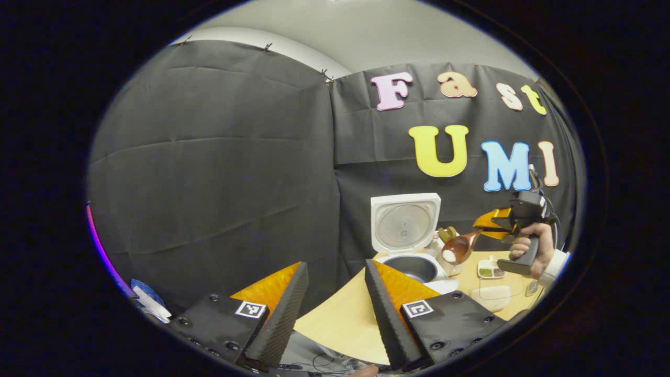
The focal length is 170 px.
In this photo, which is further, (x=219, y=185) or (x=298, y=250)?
(x=298, y=250)

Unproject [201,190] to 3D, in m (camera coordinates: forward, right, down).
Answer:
(0.492, -0.516, -0.007)

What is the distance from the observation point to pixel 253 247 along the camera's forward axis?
2.202 ft

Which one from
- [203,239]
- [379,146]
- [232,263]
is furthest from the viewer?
[379,146]

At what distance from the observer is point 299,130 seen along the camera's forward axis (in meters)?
0.935

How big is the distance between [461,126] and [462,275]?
899 mm

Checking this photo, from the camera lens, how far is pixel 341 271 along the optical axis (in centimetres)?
118.9

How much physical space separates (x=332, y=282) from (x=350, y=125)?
134.4 centimetres

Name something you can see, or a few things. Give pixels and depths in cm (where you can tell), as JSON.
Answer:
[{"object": "wooden spoon", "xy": [461, 245]}, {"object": "white rice cooker", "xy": [416, 268], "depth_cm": 54.9}]

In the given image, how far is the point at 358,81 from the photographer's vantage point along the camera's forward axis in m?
1.064

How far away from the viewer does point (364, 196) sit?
1112mm

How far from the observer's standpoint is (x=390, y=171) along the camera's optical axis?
1001mm

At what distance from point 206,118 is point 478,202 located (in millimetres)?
1454

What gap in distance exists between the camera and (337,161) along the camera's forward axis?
1.198 meters

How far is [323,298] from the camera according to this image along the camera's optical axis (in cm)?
100.9

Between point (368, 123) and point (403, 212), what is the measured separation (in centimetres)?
79.6

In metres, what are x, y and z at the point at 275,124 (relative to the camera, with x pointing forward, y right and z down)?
(0.789, -0.325, -0.408)

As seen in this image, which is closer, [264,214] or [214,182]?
[214,182]
